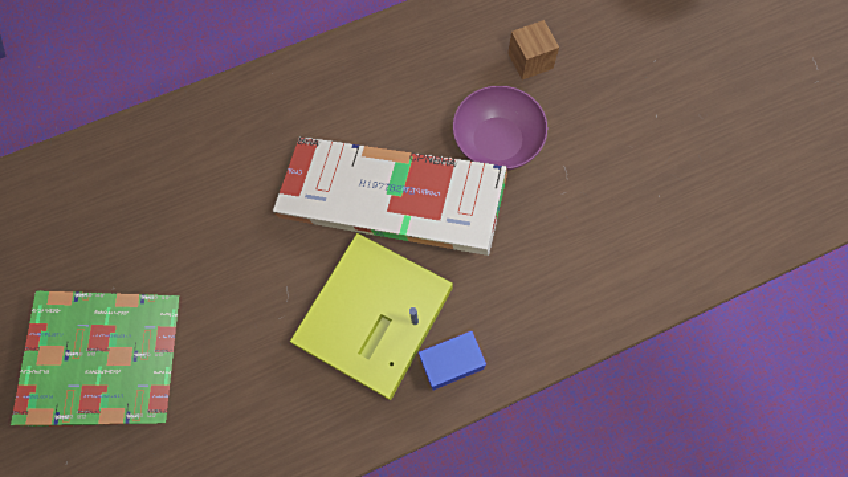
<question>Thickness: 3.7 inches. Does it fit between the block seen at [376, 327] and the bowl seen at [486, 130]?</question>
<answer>yes</answer>
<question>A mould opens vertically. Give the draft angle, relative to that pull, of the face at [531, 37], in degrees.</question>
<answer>90</answer>
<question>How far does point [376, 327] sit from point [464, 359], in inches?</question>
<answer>4.3</answer>
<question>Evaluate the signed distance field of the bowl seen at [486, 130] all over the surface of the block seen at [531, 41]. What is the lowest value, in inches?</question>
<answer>1.4</answer>
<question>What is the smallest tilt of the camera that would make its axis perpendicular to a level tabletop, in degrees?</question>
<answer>19</answer>
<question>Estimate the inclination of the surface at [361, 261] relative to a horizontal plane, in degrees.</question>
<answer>0</answer>
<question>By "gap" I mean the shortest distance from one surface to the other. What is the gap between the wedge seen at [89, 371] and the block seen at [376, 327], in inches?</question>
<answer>5.4</answer>
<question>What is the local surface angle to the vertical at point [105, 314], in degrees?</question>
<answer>73</answer>
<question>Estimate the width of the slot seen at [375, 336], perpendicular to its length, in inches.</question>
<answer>0.6</answer>
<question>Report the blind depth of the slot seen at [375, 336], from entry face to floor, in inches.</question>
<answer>0.8</answer>
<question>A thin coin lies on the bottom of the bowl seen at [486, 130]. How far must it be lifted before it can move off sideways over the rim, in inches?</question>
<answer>1.2</answer>
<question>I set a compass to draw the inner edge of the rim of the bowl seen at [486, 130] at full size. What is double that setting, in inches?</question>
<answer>4.3</answer>
